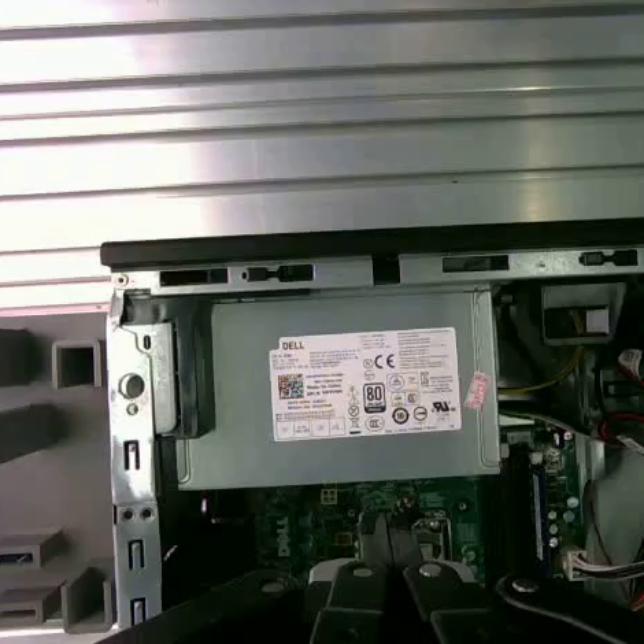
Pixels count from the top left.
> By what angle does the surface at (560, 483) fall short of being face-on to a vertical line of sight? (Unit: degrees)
18
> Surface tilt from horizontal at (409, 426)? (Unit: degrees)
2
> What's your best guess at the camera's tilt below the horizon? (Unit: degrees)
87
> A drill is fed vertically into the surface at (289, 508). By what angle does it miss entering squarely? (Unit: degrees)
1
